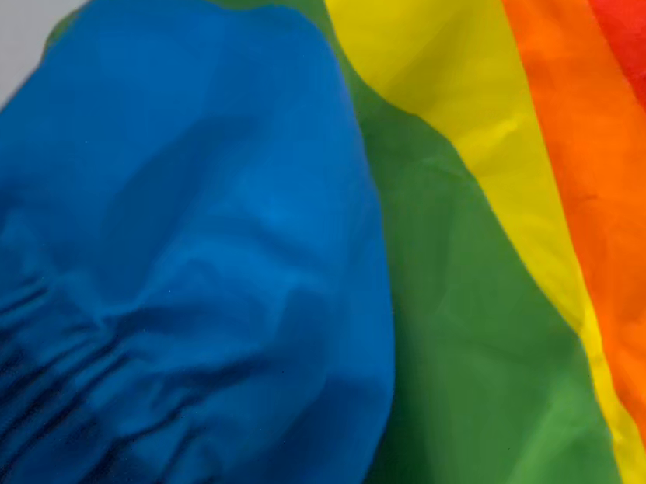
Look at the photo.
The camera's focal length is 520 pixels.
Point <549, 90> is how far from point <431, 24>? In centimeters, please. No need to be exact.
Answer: 5 centimetres
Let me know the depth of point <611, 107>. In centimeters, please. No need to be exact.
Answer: 19 centimetres
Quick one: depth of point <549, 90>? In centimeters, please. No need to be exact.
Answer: 19 centimetres
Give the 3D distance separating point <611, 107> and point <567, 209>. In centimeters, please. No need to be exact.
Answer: 4 centimetres
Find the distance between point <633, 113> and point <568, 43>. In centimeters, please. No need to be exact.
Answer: 3 centimetres
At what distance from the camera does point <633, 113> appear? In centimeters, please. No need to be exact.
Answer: 19 centimetres
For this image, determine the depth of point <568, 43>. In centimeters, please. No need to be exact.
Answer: 19 centimetres
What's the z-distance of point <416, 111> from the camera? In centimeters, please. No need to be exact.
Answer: 18 centimetres
